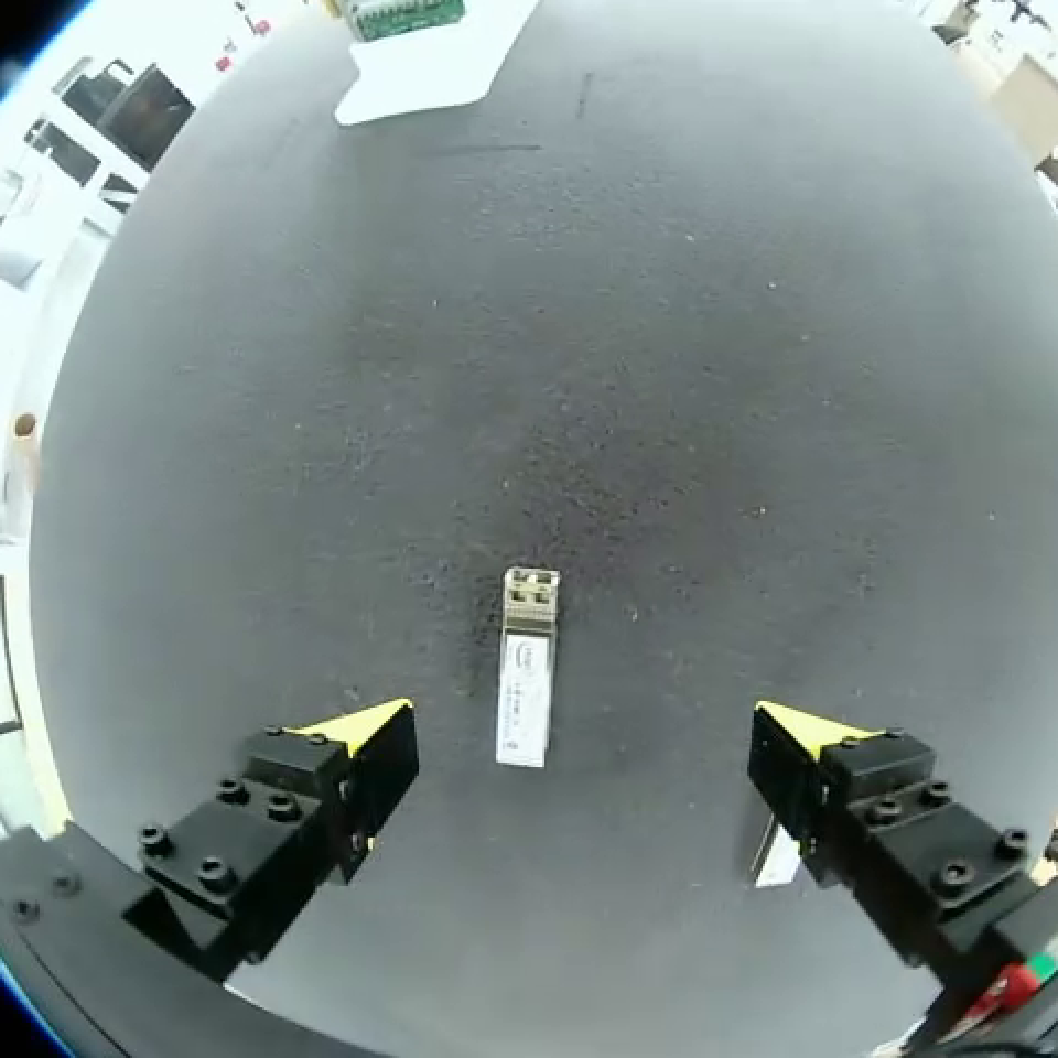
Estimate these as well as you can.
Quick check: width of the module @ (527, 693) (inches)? 0.6 in.
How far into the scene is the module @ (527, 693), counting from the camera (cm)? 11.9 cm.
